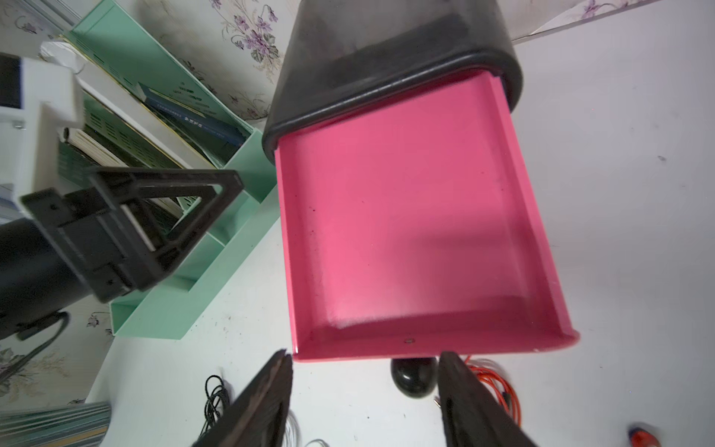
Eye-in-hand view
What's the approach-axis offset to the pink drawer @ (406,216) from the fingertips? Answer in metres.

0.111 m forward.

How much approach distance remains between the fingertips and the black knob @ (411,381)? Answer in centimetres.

It's 3.3 cm.

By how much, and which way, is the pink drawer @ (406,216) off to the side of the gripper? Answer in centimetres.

Maybe 3.5 cm right.

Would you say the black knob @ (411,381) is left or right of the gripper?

Confirmed: right.

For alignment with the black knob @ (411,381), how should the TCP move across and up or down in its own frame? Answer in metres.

It's 0.031 m right and 0.059 m down in the gripper's frame.

